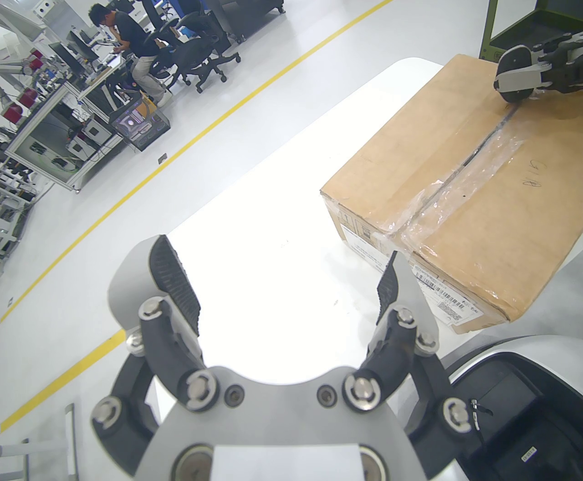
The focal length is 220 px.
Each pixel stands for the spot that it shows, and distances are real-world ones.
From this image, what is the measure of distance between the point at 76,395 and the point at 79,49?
10.875 feet

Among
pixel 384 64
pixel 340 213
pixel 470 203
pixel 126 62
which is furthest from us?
pixel 126 62

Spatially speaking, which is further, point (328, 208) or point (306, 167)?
point (306, 167)

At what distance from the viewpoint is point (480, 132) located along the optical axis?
9.42 inches

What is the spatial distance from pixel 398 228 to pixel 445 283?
72 mm

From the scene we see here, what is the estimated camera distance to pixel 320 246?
0.446 m

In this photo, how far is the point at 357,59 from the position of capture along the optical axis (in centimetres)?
164.5

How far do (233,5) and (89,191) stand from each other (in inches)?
111.58

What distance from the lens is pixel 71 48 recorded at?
6.618ft

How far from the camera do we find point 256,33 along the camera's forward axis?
2637 mm

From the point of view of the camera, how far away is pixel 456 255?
20.0 centimetres

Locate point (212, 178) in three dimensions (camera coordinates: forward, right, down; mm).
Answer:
(1732, -566, -507)

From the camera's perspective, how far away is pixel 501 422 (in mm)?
457

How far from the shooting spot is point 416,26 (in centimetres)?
156.5

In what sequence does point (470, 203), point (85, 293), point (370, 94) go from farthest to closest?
point (85, 293)
point (370, 94)
point (470, 203)

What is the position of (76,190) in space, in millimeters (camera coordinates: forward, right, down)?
(2810, -2828, -710)

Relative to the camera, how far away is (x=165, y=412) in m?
0.425

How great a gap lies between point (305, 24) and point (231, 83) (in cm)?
103.5

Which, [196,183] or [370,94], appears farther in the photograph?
[196,183]

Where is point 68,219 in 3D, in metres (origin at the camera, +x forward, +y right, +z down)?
(2.612, -2.746, -0.291)

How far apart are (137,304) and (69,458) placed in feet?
6.978

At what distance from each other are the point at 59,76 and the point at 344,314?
143.42 inches

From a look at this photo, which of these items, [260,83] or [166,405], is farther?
[260,83]
